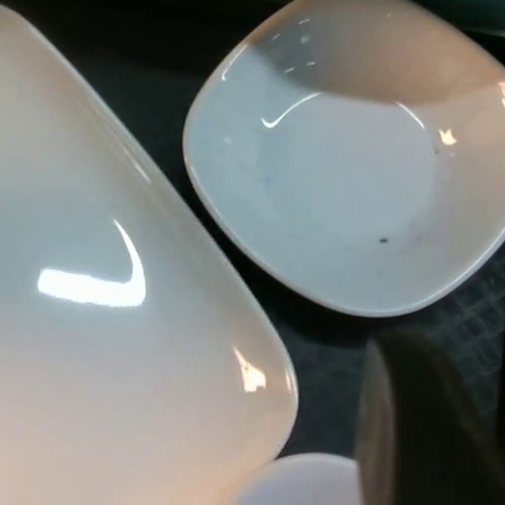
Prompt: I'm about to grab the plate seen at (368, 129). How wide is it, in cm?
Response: 12.5 cm

